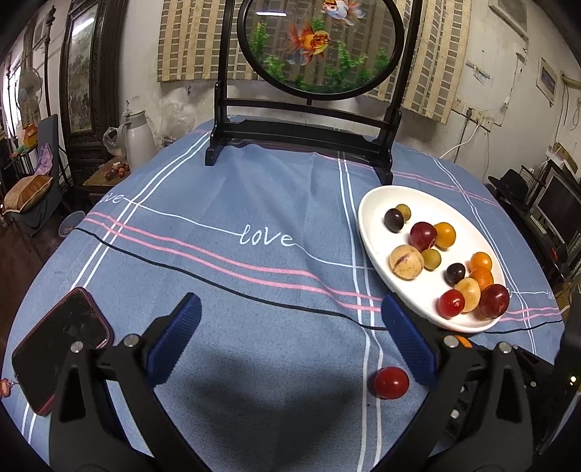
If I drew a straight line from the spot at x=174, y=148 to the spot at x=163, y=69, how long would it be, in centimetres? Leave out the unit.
85.8
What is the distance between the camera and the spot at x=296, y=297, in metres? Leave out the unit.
0.197
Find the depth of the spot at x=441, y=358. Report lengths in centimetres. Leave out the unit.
5.8
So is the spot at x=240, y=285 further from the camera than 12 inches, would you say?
No
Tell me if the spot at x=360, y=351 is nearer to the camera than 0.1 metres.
No
